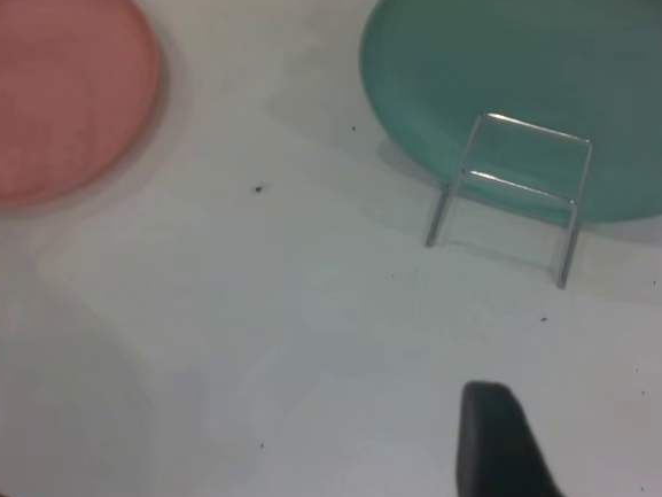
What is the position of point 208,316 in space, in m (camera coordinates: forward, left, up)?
(0.444, 0.079, -0.043)

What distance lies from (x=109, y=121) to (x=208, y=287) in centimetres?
14.6

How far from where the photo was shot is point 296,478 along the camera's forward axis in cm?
40.3

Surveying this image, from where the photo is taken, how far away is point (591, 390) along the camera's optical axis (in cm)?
40.9

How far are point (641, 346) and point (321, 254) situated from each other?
199mm

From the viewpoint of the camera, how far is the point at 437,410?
411mm

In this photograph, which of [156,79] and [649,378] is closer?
[649,378]

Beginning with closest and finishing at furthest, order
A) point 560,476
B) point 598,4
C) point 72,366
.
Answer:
1. point 598,4
2. point 560,476
3. point 72,366

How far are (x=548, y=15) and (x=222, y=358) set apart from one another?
26.7cm

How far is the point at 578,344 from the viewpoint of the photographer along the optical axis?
1.376 feet

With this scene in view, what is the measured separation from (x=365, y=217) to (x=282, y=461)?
163mm

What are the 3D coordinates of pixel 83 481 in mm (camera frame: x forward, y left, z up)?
(412, 147, -138)

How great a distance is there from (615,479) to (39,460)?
33.3cm

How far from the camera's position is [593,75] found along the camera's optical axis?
0.373 metres

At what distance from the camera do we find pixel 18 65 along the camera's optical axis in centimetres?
52.0

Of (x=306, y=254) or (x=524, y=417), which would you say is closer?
(x=524, y=417)

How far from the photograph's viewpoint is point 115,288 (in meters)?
0.456

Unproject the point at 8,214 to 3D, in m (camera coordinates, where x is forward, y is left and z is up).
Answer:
(0.484, 0.224, 0.024)

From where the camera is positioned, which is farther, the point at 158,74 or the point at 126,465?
the point at 158,74

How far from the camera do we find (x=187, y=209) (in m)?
0.474

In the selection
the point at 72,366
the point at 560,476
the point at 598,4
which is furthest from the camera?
the point at 72,366

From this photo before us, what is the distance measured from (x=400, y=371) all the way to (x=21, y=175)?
0.962 ft

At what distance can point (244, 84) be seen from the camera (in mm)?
509
